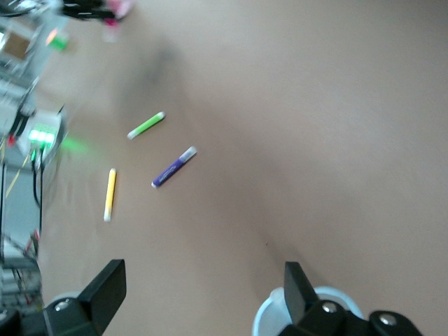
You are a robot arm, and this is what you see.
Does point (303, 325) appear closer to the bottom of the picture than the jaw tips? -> Yes
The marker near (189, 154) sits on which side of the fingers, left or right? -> left
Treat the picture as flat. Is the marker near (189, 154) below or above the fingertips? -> Above
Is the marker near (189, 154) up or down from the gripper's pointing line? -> Up
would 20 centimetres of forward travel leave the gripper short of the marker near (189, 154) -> Yes
